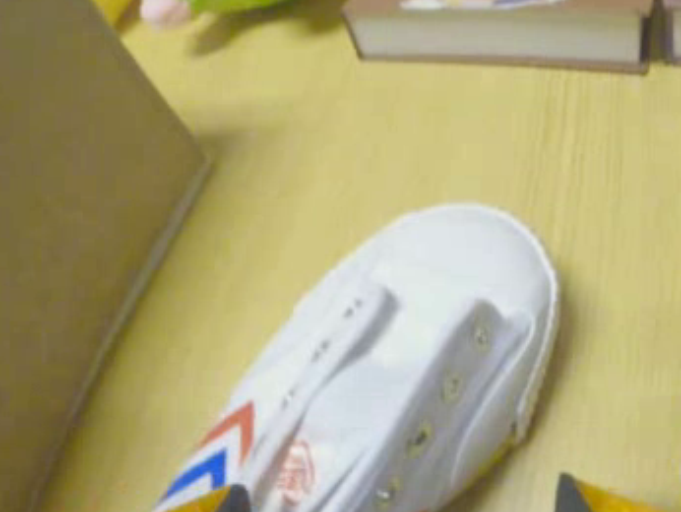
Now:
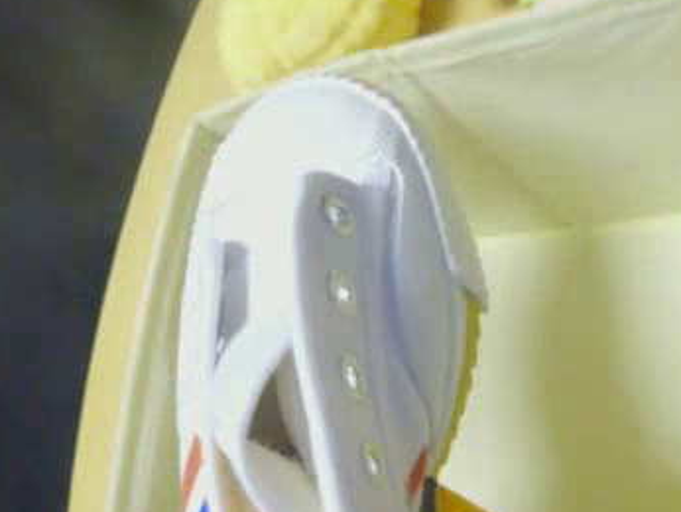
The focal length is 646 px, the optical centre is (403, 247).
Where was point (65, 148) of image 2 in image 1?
out of view
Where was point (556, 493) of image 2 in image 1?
out of view
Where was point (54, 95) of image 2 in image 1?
out of view
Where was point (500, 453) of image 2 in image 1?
out of view
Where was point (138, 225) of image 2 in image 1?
out of view
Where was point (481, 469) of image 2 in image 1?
out of view
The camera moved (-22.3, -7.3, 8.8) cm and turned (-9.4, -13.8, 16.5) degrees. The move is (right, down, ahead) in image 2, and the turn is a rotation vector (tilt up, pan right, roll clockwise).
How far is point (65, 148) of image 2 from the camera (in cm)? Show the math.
In image 1: out of view, so can't triangulate
Depth ≈ 64.0 cm
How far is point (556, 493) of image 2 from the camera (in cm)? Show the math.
In image 1: out of view, so can't triangulate
Depth ≈ 27.7 cm
